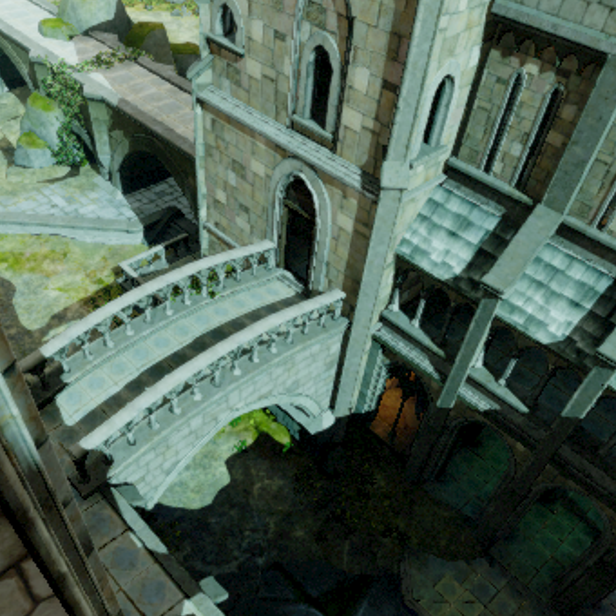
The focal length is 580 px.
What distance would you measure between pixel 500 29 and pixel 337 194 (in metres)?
5.10

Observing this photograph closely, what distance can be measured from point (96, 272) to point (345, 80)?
17677 mm

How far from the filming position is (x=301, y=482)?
2070cm

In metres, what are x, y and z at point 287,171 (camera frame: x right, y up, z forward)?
(-0.66, 3.76, 17.47)

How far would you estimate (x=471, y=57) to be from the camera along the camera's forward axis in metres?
15.0

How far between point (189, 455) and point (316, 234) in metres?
7.38

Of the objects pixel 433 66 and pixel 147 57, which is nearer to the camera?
pixel 433 66

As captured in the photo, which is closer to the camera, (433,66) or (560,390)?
(433,66)

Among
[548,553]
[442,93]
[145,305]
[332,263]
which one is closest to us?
[442,93]

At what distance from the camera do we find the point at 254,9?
53.4ft

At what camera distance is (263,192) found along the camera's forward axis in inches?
739

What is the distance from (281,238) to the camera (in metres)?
19.1

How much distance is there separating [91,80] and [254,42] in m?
15.9

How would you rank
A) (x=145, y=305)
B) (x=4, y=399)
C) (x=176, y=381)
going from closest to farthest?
(x=4, y=399) → (x=176, y=381) → (x=145, y=305)

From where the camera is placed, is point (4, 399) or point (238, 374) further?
point (238, 374)

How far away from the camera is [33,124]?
32050mm

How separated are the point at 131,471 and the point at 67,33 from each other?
28150 millimetres

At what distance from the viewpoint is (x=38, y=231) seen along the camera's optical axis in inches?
1164

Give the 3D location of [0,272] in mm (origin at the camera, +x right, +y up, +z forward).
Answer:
(-14815, 1571, 27693)

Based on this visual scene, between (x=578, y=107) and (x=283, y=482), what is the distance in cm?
1444

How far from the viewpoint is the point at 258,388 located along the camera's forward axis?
54.1 feet

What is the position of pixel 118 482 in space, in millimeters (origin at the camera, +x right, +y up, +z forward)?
(-4800, -4424, 13851)

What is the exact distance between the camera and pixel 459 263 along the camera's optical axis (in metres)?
16.5
